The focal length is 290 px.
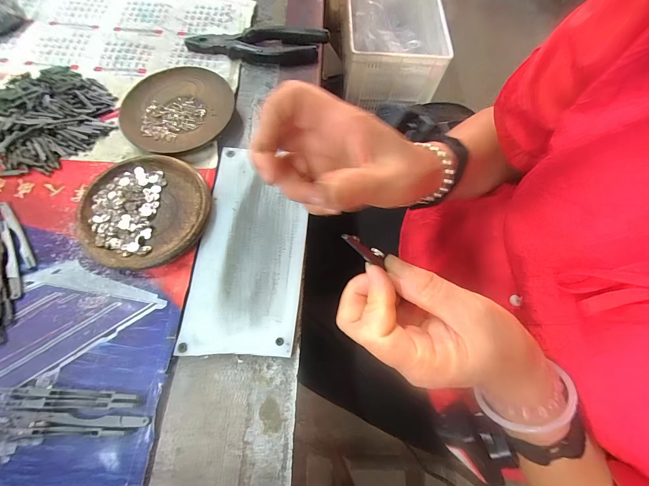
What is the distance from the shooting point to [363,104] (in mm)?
1163

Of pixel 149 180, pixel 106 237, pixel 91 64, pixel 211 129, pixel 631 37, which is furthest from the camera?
pixel 91 64

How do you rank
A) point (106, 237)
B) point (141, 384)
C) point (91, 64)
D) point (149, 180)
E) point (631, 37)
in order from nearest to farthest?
point (631, 37) → point (141, 384) → point (106, 237) → point (149, 180) → point (91, 64)

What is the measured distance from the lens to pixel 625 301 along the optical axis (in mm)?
186

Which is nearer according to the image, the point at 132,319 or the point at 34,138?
the point at 132,319

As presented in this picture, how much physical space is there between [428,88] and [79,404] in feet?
4.119

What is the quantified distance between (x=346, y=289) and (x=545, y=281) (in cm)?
16.9

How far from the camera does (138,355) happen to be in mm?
232

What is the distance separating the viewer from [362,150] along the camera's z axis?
175mm

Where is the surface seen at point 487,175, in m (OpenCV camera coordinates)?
(0.171, -0.071, 0.303)

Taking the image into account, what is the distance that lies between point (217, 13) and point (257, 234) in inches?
13.16

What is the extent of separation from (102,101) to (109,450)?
0.342 meters

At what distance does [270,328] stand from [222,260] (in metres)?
0.074

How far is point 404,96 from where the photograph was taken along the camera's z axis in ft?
3.687

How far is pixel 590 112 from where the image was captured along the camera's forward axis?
8.00 inches

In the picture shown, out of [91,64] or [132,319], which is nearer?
[132,319]

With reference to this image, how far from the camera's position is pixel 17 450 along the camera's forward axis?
0.208m

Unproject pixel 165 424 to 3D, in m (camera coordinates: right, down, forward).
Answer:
(-0.119, 0.136, 0.217)

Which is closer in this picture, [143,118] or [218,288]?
[218,288]

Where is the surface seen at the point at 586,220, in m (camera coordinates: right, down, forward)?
(0.187, -0.016, 0.207)

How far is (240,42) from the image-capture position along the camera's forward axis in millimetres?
348

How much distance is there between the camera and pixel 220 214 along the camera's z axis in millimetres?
273

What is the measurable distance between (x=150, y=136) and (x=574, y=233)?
39.0 centimetres
